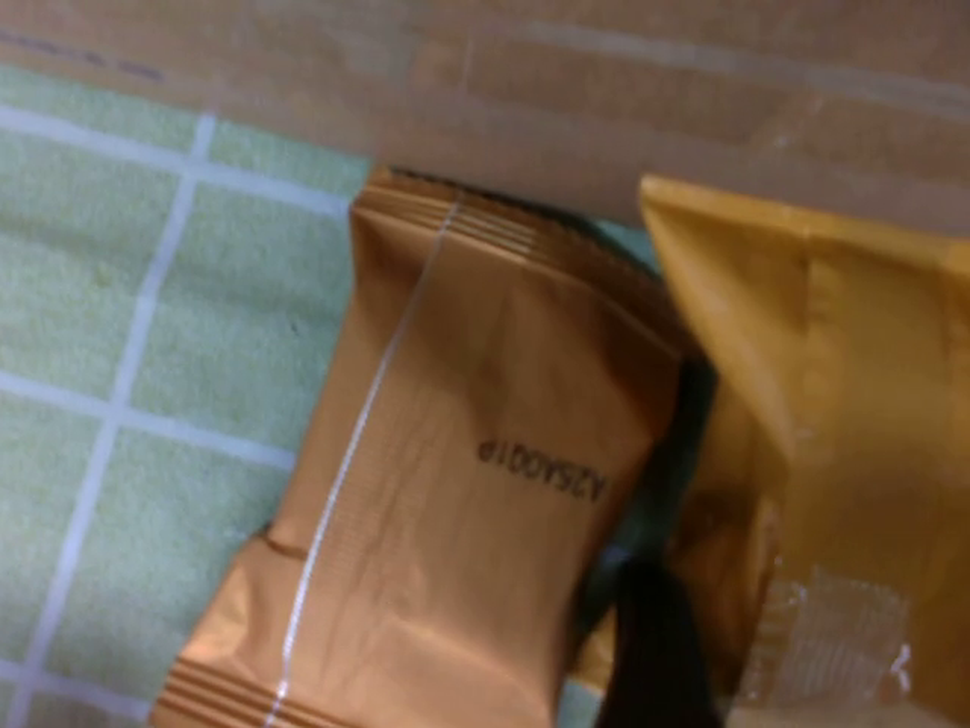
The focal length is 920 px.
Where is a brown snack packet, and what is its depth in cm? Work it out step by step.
Position in the image: (493, 413)
Endpoints: (302, 453), (587, 566)
Size in the image = sqrt((587 - 302)^2 + (566 - 453)^2) = 307 px
Physical size: about 4.0 cm
Depth = focal length * physical size / size in the image = 920 * 4.0 / 307 = 12.0 cm
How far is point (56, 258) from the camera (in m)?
0.141
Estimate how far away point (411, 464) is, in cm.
12.0
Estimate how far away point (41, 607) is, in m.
0.135
